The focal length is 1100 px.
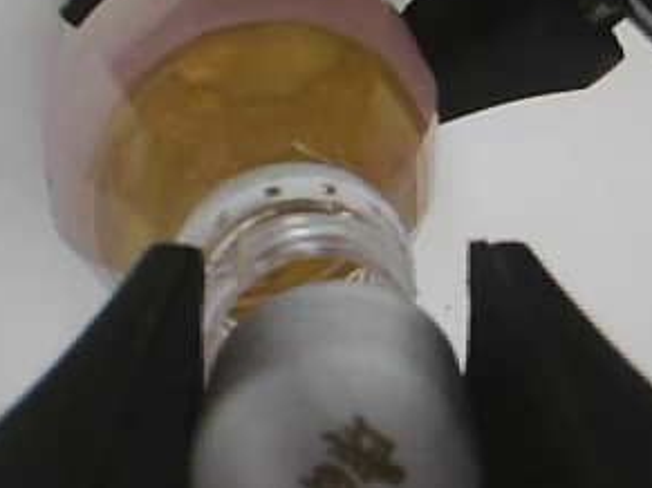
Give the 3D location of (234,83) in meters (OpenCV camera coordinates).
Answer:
(-0.013, -0.022, 0.151)

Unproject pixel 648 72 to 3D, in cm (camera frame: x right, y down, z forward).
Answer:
(14.0, -7.4, 47.1)

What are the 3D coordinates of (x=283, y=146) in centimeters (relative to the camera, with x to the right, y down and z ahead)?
(-0.6, -1.3, 14.5)

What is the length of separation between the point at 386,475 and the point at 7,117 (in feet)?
0.869

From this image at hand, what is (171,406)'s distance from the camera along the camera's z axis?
9.9cm

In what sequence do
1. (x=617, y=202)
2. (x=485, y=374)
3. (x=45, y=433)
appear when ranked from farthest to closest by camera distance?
(x=617, y=202)
(x=485, y=374)
(x=45, y=433)

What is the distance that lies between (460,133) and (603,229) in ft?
0.339

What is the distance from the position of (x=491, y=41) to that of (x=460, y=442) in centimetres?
13.0

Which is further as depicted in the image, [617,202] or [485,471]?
[617,202]

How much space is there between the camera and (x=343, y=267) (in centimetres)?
12.6

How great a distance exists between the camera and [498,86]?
8.85 inches

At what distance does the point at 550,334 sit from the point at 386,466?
0.020 m

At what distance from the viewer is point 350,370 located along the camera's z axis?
10.3 cm

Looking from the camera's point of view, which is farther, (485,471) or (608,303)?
(608,303)

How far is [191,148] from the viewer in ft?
0.488

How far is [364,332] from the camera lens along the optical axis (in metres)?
0.105

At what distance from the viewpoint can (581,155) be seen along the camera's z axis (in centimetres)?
46.9

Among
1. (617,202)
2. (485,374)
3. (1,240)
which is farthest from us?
(617,202)

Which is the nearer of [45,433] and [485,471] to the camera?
[45,433]

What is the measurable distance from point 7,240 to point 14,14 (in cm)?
7.3

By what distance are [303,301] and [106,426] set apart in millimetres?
28

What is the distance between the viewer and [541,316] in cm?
10.0

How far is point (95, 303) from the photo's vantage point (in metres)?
0.381
